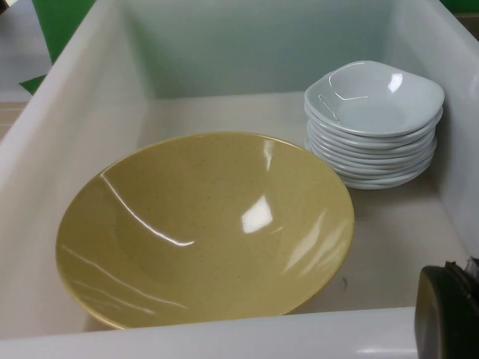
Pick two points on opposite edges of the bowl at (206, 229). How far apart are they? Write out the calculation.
Actual size ≈ 21.2 cm
Opposite edges: (56, 241), (353, 214)
Size in pixels = sqrt((353 - 56)^2 + (241 - 214)^2) = 298 px
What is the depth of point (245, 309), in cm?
35.6
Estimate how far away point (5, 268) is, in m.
0.272
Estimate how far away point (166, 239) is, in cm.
39.9
